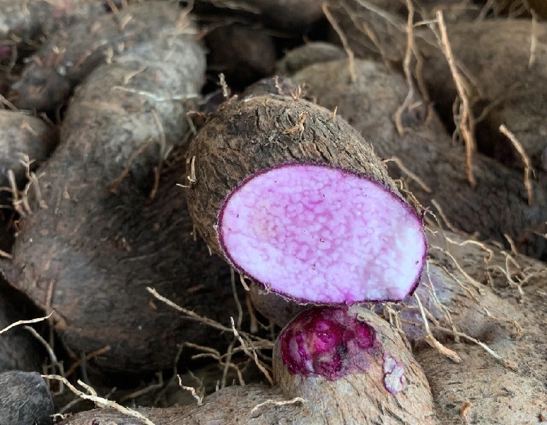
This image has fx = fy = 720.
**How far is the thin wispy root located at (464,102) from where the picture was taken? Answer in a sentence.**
The distance between the lens and the thin wispy root located at (464,102) is 13.1 inches.

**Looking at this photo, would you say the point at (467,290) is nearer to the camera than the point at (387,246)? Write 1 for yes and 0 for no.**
0

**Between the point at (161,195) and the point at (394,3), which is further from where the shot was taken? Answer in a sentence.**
Ranking the point at (394,3) and the point at (161,195) by depth, the farther comes out as the point at (394,3).

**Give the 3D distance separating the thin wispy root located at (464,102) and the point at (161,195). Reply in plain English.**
Straight-line distance, the thin wispy root located at (464,102) to the point at (161,195): 5.8 inches.

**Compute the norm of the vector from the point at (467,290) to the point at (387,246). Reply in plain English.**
Straight-line distance, the point at (467,290) to the point at (387,246): 2.3 inches.

